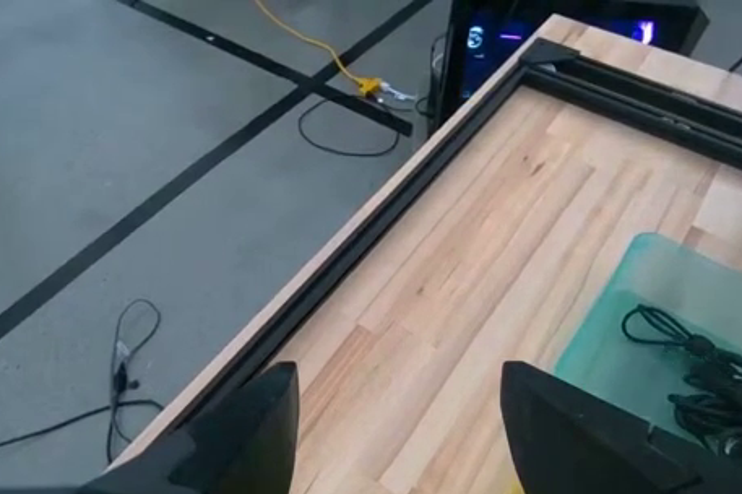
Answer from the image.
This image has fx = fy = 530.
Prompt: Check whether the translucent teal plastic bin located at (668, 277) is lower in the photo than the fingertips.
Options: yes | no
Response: no

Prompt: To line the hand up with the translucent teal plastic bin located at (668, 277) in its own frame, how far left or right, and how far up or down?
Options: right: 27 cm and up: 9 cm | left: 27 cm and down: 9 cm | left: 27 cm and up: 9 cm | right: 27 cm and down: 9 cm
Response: right: 27 cm and down: 9 cm

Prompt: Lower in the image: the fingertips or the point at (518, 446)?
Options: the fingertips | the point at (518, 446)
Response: the point at (518, 446)

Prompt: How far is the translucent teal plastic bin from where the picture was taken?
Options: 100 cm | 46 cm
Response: 46 cm

